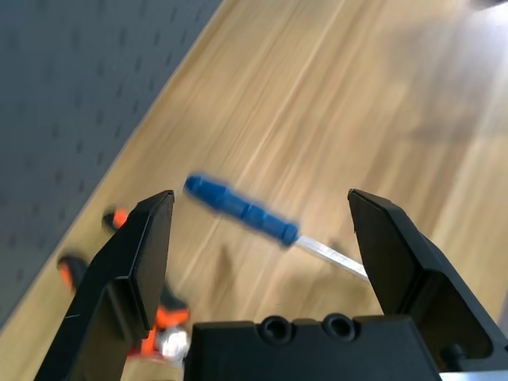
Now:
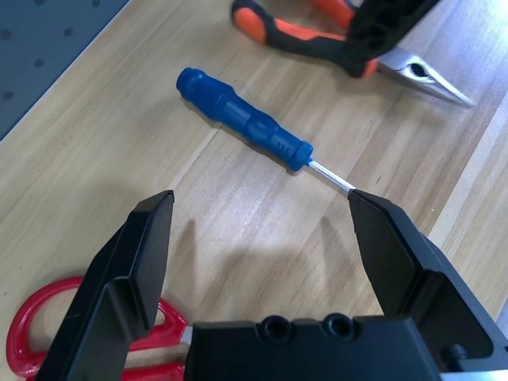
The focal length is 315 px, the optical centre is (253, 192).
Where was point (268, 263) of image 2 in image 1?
hidden
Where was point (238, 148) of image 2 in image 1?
[237, 236]
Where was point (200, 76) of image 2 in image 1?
[201, 182]
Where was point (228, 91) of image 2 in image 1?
[221, 194]
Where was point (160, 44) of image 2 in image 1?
[165, 157]
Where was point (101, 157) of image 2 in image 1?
hidden
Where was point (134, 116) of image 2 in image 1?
hidden
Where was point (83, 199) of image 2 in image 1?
hidden
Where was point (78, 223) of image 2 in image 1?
hidden
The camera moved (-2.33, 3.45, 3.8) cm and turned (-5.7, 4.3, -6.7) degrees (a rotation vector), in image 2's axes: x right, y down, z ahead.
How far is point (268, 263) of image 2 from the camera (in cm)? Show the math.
In image 1: hidden, so can't triangulate
Depth by eye ≈ 17.8 cm
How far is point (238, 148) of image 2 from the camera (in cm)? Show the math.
In image 1: (237, 236)
Lens distortion: small
With the camera's turn undone = (237, 236) rotated by (5.7, -4.3, 6.7) degrees = (210, 201)
Parallax in y = 201 - 148 = 53 px
Pixels from centre = 201 - 192 = 9 px
Depth = (focal length * move down - pixels from centre * move ahead) / parallax = (315 * 3.45 - 9 * 3.8) / 53 = (1086.75 - 34.2) / 53 = 1052.55 / 53 = 19.9 cm
